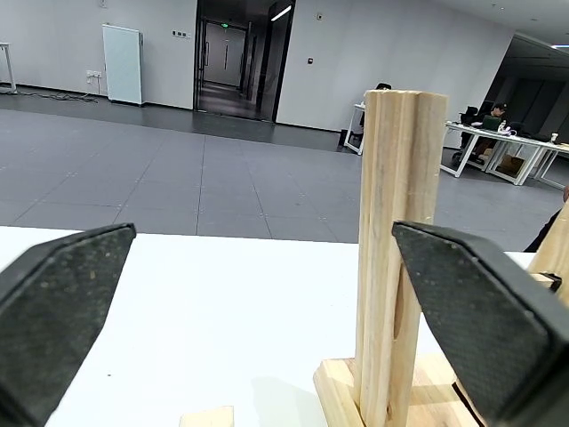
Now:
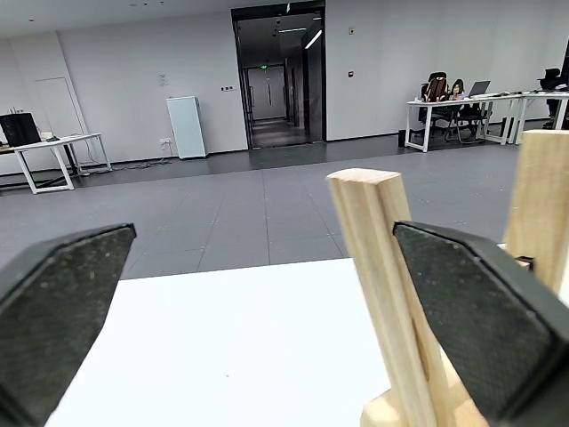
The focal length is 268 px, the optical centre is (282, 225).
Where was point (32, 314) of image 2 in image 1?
on the gripper
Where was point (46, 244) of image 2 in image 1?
on the gripper
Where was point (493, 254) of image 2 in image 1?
on the gripper
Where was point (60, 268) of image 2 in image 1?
on the gripper
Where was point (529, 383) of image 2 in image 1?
on the gripper
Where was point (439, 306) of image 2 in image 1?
on the gripper
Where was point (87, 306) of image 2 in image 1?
on the gripper
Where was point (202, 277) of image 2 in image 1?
hidden
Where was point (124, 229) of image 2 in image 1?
on the gripper
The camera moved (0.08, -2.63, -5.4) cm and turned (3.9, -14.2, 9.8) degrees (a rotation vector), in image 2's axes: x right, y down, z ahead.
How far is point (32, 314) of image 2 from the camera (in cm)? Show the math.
Match in image 1: it moves with the camera, so can't triangulate
Depth ≈ 5.4 cm
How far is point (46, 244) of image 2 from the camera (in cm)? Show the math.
Match in image 1: it moves with the camera, so can't triangulate
Depth ≈ 6.6 cm
